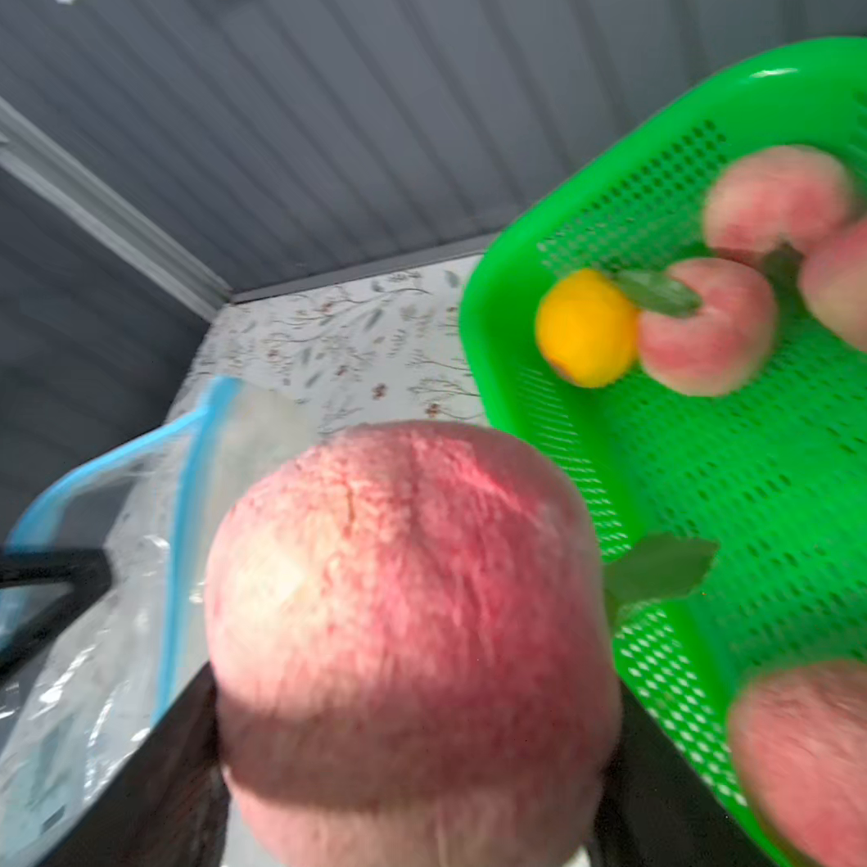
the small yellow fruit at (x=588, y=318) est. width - 6.8 cm
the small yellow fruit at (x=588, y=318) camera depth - 33.6 cm
